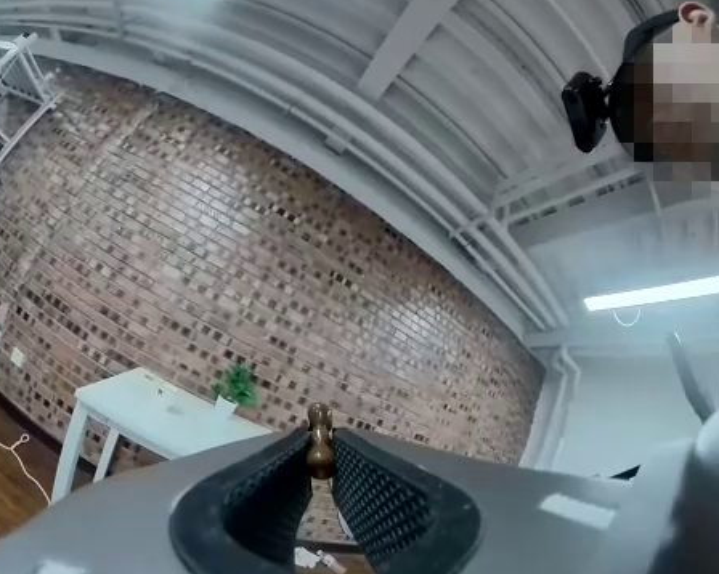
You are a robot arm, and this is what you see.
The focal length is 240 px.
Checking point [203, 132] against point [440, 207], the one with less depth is point [203, 132].
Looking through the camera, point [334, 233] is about one hundred sixty-one centimetres away.
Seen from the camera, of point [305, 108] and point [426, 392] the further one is point [426, 392].
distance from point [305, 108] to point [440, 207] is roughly one hundred eighteen centimetres
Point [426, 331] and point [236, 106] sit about two hundred twenty centimetres from each other.
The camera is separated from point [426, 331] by one hundred eighty-four centimetres.
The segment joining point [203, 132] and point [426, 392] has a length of two hundred forty-five centimetres.
